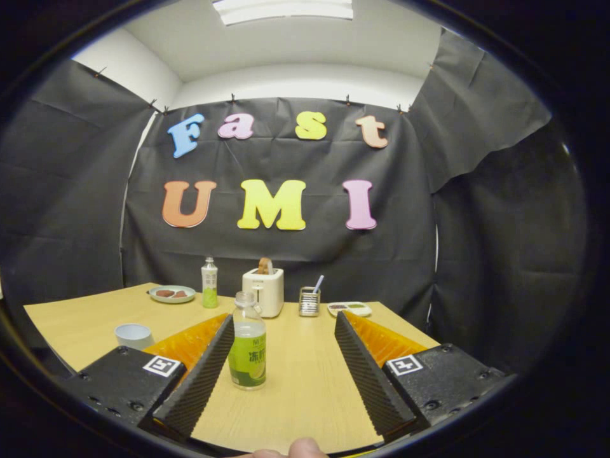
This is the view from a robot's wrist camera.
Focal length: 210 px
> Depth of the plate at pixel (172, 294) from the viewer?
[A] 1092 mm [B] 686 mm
B
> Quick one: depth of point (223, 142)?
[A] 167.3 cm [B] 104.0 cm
B
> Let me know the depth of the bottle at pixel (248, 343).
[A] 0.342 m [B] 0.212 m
B
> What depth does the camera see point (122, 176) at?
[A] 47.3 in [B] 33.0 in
B
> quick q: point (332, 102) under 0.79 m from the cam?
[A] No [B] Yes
A
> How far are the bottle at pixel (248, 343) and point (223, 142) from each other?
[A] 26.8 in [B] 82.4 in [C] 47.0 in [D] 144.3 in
C
